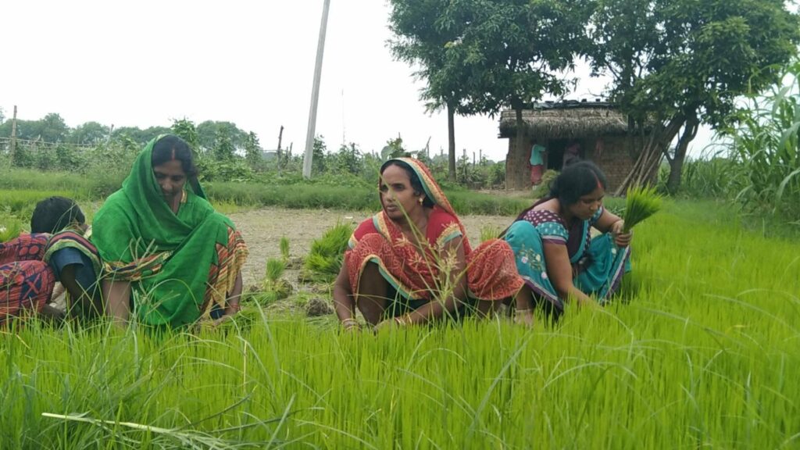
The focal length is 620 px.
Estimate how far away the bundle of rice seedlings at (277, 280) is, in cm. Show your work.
Opposite edges: (277, 258), (277, 300)
Real size ≈ 26.2 cm
Size in the image = 300 - 258 = 42 px
Depth = focal length * real size / size in the image = 620 * 26.2 / 42 = 386.8 cm
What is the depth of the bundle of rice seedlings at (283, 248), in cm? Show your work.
Opposite edges: (285, 237), (285, 264)
Real size ≈ 20.8 cm
Size in the image = 264 - 237 = 27 px
Depth = focal length * real size / size in the image = 620 * 20.8 / 27 = 477.6 cm
